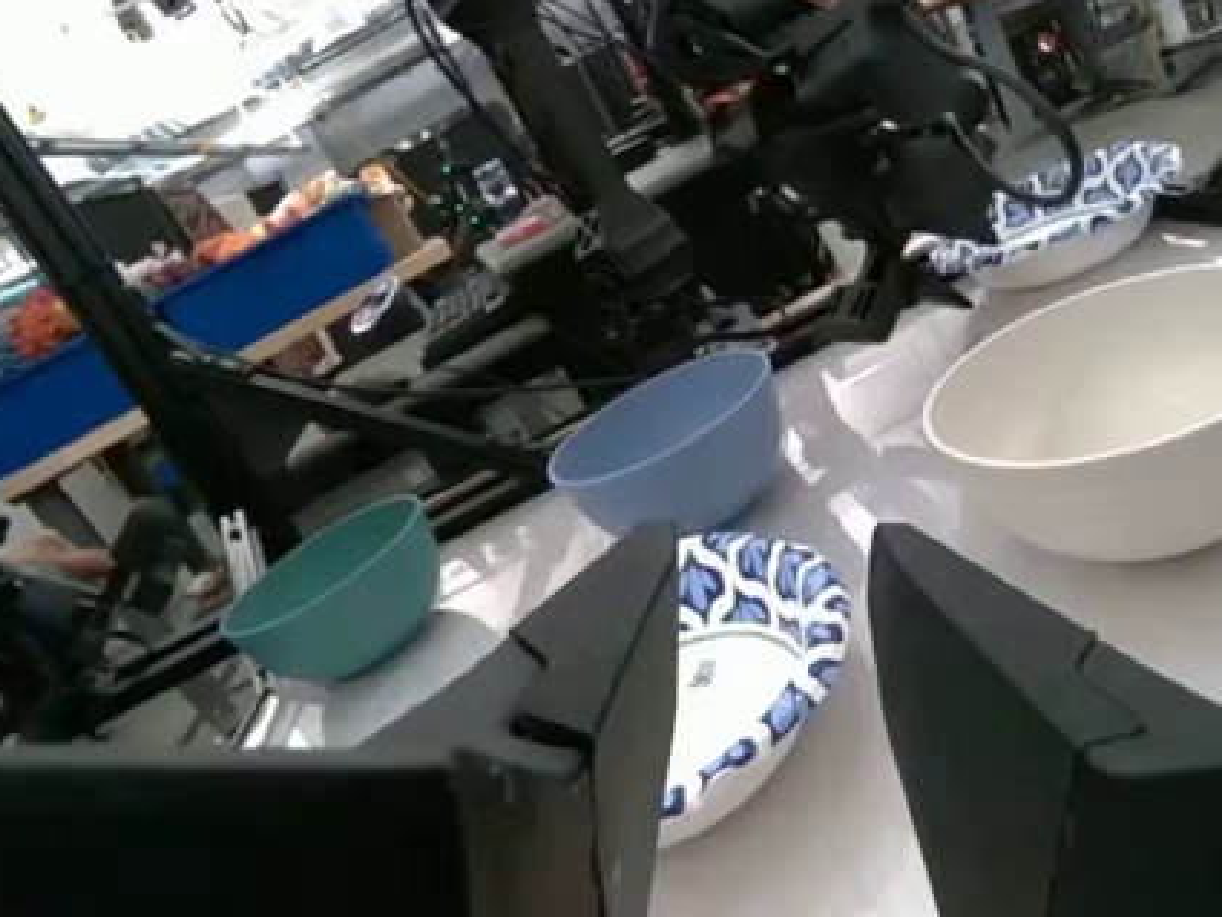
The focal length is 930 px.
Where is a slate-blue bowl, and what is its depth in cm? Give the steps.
Position in the image: (665, 458)
Endpoints: (579, 504), (777, 405)
Span in pixels = √((777 - 579)² + (504 - 405)²) = 221 px
Real span ≈ 13.7 cm
Depth = focal length · real span / span in pixels = 930 · 13.7 / 221 = 57.7 cm
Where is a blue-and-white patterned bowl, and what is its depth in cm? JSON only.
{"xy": [763, 619], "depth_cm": 43.5}
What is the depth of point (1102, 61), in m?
4.142
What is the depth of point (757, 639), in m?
0.434
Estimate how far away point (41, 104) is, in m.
3.971
